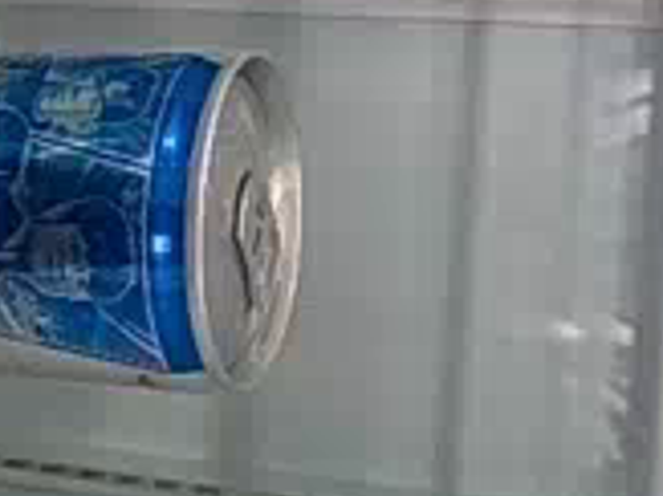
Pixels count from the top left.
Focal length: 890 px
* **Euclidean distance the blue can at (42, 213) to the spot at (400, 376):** 0.231 m
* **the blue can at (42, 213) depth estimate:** 0.123 m
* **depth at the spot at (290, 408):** 0.341 m
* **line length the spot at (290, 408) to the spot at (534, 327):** 0.096 m
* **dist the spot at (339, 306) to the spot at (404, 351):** 0.029 m
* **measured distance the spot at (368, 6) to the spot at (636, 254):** 0.133 m
